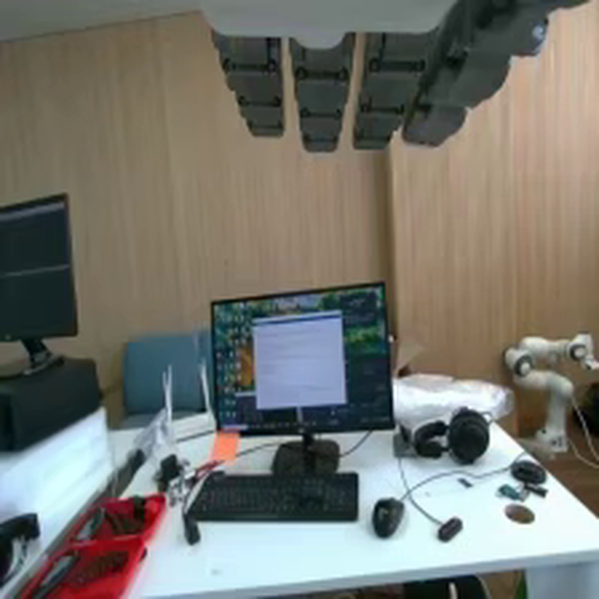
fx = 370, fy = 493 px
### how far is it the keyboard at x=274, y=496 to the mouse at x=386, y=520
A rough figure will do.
12 inches

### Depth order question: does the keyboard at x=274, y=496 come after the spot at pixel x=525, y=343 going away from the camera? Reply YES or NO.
NO

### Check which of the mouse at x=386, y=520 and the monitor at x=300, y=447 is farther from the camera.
the monitor

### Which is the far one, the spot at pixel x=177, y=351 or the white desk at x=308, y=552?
the spot at pixel x=177, y=351

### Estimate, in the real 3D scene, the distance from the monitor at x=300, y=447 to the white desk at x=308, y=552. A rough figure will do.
15 inches

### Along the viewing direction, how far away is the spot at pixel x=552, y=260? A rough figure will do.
107 inches

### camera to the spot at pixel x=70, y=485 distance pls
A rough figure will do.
45 inches

